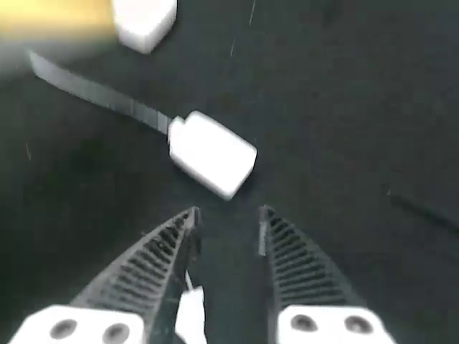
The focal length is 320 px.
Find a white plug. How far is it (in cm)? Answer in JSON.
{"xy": [209, 152], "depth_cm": 19.6}
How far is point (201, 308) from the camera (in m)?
0.191
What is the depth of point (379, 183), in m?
0.225
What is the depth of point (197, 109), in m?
0.222
